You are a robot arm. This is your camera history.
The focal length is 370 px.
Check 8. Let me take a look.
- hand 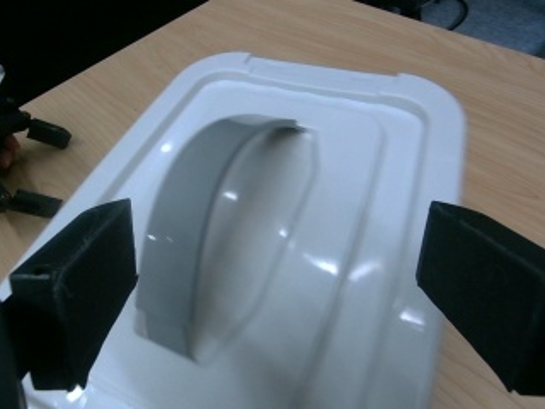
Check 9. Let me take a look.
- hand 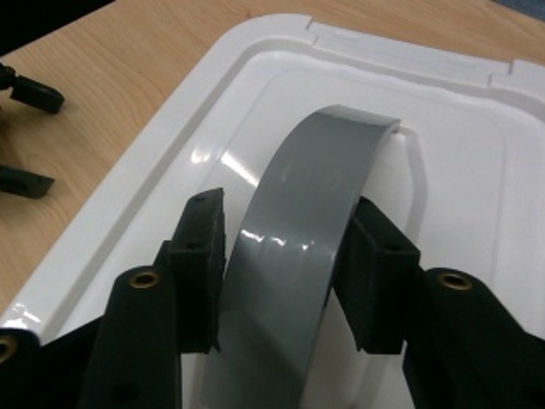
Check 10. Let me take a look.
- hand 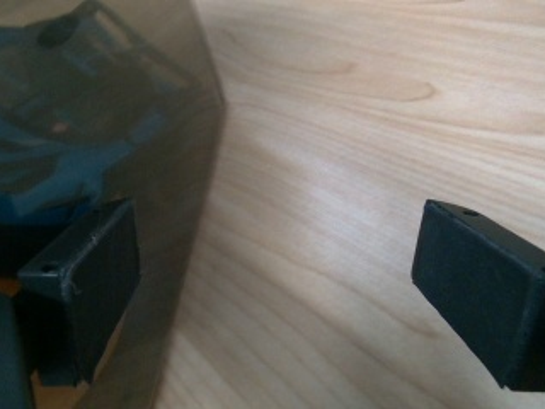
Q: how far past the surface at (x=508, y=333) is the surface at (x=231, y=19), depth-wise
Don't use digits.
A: seventeen centimetres
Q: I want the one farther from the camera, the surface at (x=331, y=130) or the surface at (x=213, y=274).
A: the surface at (x=331, y=130)
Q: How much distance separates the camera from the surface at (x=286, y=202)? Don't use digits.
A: sixteen centimetres
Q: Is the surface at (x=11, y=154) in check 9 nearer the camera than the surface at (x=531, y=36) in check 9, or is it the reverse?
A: the surface at (x=11, y=154) in check 9
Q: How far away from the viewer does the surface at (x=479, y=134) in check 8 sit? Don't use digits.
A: thirty-seven centimetres
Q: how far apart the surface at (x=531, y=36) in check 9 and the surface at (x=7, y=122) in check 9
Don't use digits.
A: fifty-two centimetres
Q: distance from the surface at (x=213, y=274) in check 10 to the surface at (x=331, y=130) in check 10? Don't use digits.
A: eight centimetres
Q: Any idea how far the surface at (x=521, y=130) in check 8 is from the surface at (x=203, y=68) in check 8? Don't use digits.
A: thirty-one centimetres
